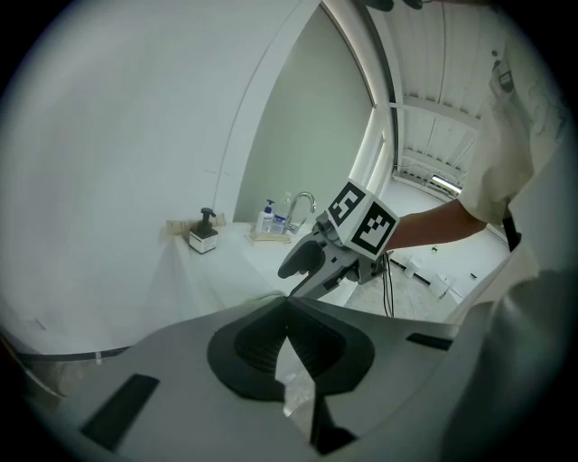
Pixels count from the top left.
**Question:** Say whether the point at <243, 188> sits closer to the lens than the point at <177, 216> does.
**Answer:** no

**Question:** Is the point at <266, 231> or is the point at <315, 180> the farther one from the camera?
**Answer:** the point at <315, 180>

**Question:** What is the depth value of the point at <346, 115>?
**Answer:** approx. 97.7 cm

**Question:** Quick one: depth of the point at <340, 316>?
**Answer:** approx. 7.3 cm

